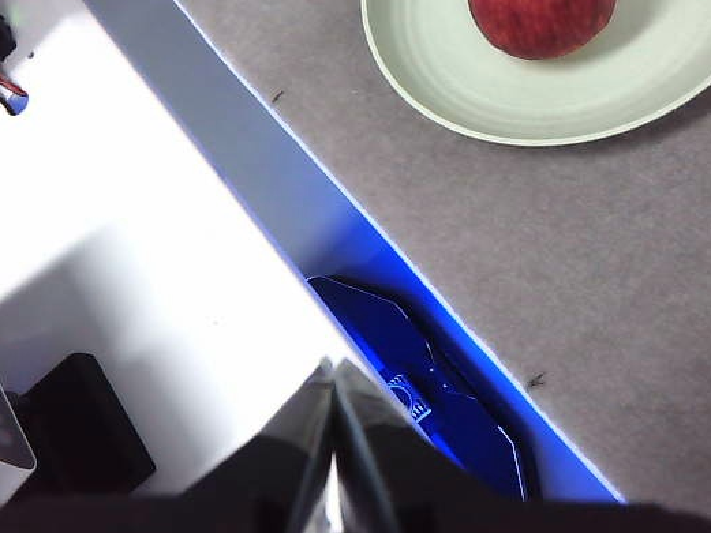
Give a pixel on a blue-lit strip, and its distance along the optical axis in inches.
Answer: x=434, y=371, 36.8 inches
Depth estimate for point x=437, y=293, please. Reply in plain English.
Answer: Relative to the camera, point x=437, y=293 sits at a depth of 12.4 inches.
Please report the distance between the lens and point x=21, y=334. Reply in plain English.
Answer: The z-distance from the camera to point x=21, y=334 is 15.2 inches.
